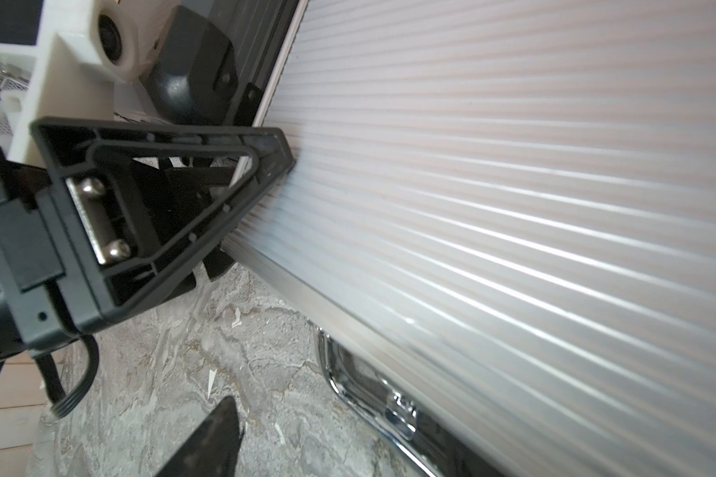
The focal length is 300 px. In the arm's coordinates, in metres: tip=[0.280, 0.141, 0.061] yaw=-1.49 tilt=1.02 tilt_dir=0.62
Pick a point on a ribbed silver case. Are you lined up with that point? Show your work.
Ribbed silver case: at (537, 162)
Spot straight below the gripper: (345, 414)
Offset right in the picture ≈ 0.064 m
Offset up in the picture ≈ 0.055 m
Picture right, in the arm's axes = (cos(yaw), sin(yaw)) = (cos(-1.49), sin(-1.49)) = (0.081, -0.997)
Picture up, in the arm's axes = (-sin(yaw), cos(yaw)) = (0.997, 0.081)
Move = offset right × picture right + offset up × picture up = 0.064 × (0.081, -0.997) + 0.055 × (0.997, 0.081) = (0.060, -0.059) m
Target = tip + move = (0.280, 0.141) + (0.060, -0.059) = (0.340, 0.082) m
Distance to move = √(0.060² + (-0.059)²) = 0.084 m
Lined up (within 0.02 m)? 0.084 ≥ 0.02, so no
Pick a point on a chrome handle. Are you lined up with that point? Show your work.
Chrome handle: at (363, 398)
Spot straight below the gripper: (345, 414)
Offset right in the picture ≈ -0.029 m (as if seen from straight overhead; perspective puts the point's pixel right of the landing spot)
Offset up in the picture ≈ -0.001 m
Picture right, in the arm's axes = (cos(yaw), sin(yaw)) = (cos(-1.49), sin(-1.49)) = (0.081, -0.997)
Picture up, in the arm's axes = (-sin(yaw), cos(yaw)) = (0.997, 0.081)
Move = offset right × picture right + offset up × picture up = -0.029 × (0.081, -0.997) + (-0.001) × (0.997, 0.081) = (-0.003, 0.029) m
Target = tip + move = (0.280, 0.141) + (-0.003, 0.029) = (0.277, 0.170) m
Distance to move = √((-0.003)² + 0.029²) = 0.029 m
Lined up (within 0.02 m)? 0.029 ≥ 0.02, so no
